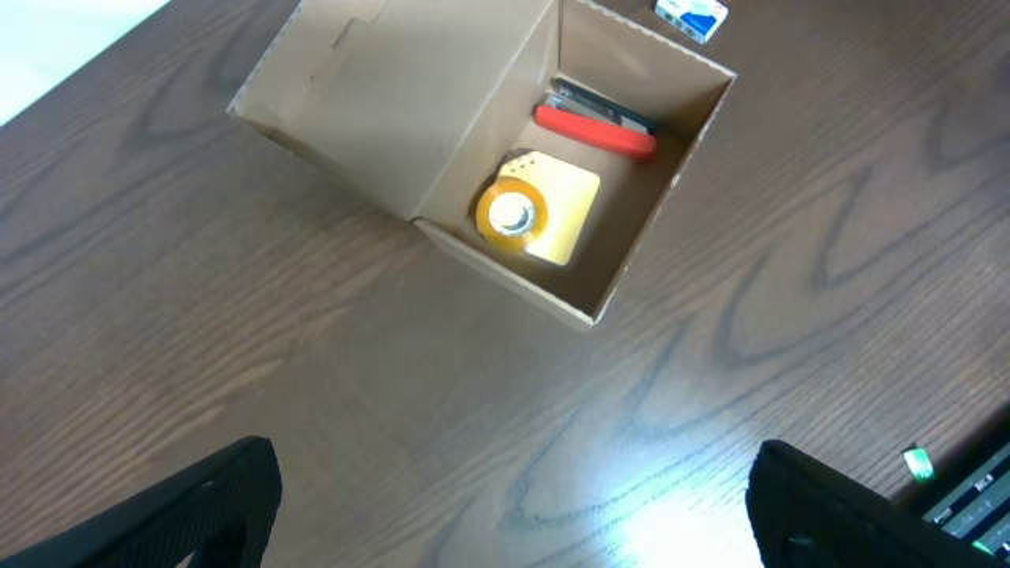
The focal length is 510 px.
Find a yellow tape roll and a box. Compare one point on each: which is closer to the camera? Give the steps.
Yellow tape roll: pixel (513, 204), depth ≈ 40.3 cm
Box: pixel (395, 87), depth ≈ 35.5 cm
Comparison: 35.5 < 40.3
Answer: box
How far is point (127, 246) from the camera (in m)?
0.453
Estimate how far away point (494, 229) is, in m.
0.399
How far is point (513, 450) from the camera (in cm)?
40.4
